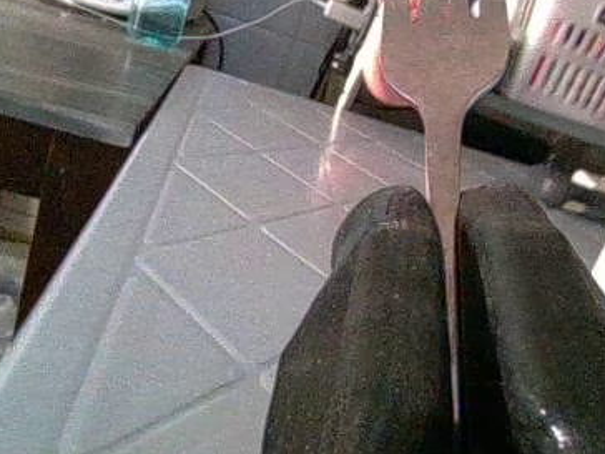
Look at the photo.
the point at (595,123) depth (from camera) (cm) ... 94
the point at (120,389) depth (cm) ... 28
the point at (437,233) camera range (cm) ... 8
nearer to lens (the point at (273,222) / the point at (68,394)) ... point at (68,394)
the point at (396,335) depth estimate (cm) ... 6
the point at (25,363) camera distance (cm) ... 28
real distance the point at (437,233) to the point at (595,123) (cm) ... 97
3D dist the point at (120,389) to the point at (273,222) (cm) ... 22
